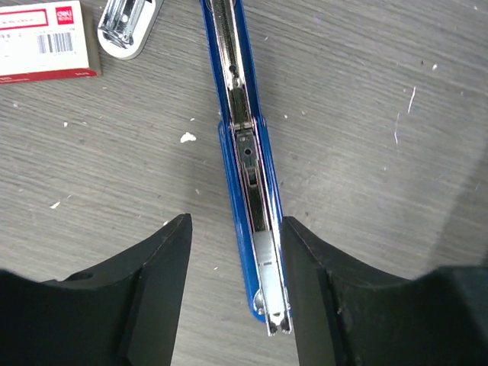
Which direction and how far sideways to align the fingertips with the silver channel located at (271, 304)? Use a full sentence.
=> Compared with the fingertips, the silver channel located at (271, 304) sits off to the side by 23 mm to the right.
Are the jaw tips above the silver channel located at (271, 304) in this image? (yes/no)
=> Yes.
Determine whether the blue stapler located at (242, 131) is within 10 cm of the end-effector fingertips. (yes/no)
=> Yes
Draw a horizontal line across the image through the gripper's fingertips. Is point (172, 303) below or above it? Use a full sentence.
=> Point (172, 303) appears below the gripper's fingertips in the image.
